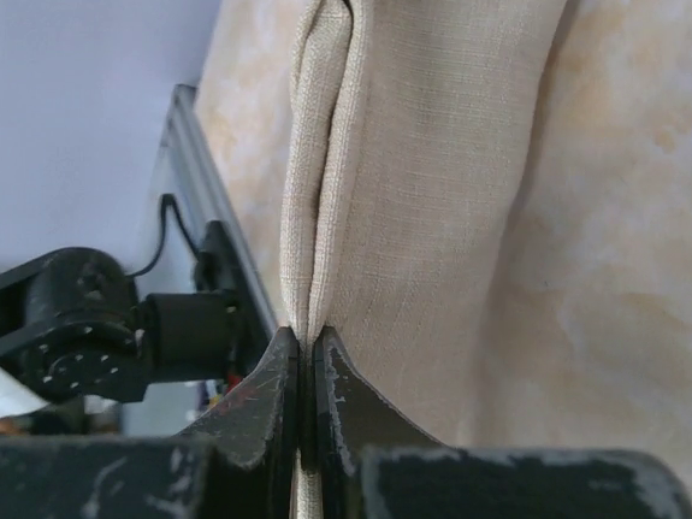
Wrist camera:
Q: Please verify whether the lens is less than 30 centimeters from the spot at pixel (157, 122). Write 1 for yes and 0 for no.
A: 0
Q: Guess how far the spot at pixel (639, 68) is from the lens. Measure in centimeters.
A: about 14.9 centimeters
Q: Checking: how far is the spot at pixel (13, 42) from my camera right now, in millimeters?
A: about 467 millimeters
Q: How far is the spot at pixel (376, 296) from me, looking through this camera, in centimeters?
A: about 15.6 centimeters
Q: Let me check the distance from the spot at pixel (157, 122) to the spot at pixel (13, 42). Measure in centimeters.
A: about 15.1 centimeters
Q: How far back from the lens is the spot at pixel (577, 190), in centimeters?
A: about 16.4 centimeters
